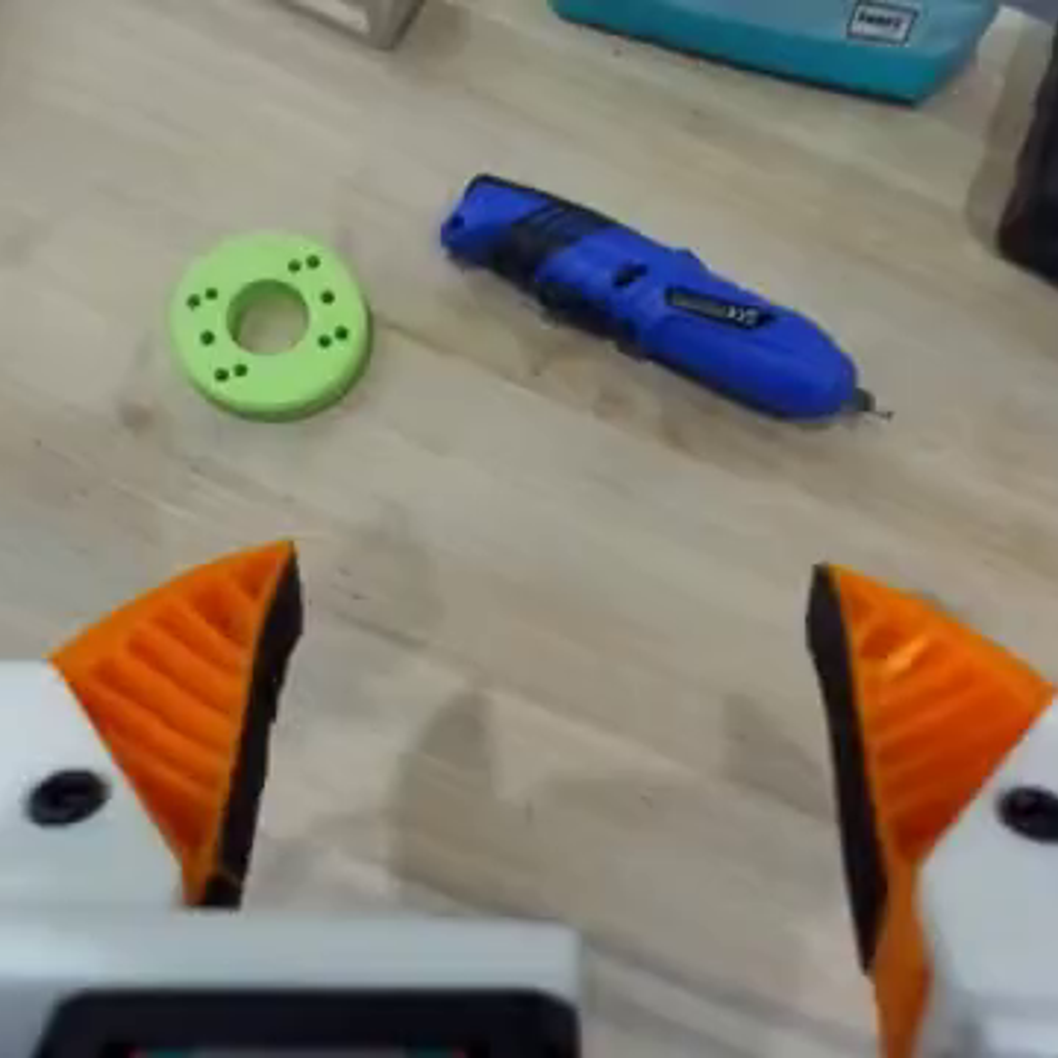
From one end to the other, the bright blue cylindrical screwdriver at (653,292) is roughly 22 cm.
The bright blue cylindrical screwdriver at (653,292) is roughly 5 cm across.
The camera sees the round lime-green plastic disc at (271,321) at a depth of 51 cm.
